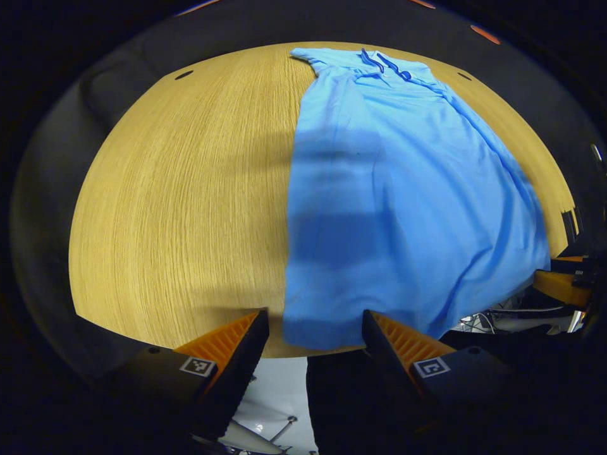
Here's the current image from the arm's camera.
1. Depth ordering question: the spot at <284, 150> in front of the spot at <401, 217> relative to the camera? True or false?
false
2. At what distance from the camera does the light blue polo shirt at <391, 189> appear, in m? Roughly is fine.
0.16 m
3. Is the wooden table at <176, 208> less than 0.12 m away from where the picture was taken? True or false?
false
4. Taking 0.1 m as the threshold, is the spot at <306, 273> beyond it from the camera? True or false?
true
5. Can you tell how far the spot at <173, 174> is from the camera, in m? Roughly is fine.
0.19 m
6. Say the depth of the spot at <440, 204>. Measure in m. Roughly is fine.
0.15 m
